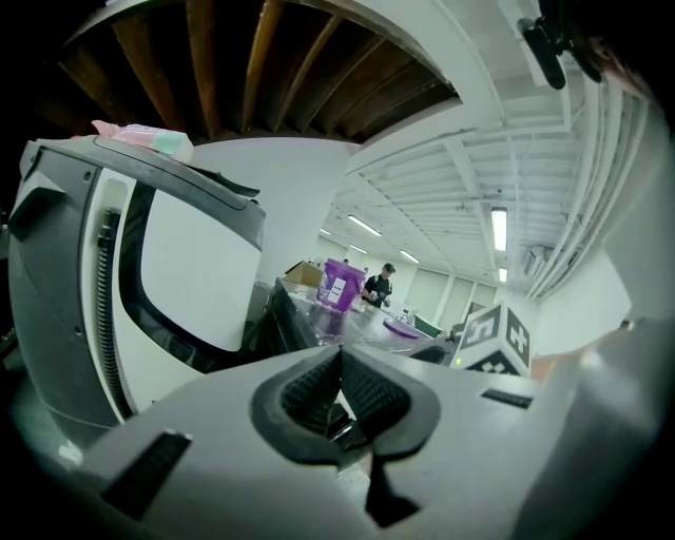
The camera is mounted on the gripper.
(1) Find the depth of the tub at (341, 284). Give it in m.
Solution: roughly 0.536 m
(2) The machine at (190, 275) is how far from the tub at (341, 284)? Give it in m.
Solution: roughly 0.417 m
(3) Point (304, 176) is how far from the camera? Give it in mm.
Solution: roughly 1475 mm
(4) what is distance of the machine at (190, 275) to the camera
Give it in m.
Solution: roughly 0.221 m
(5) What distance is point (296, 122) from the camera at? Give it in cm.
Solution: roughly 113.3 cm
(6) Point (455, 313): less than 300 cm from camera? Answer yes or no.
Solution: no
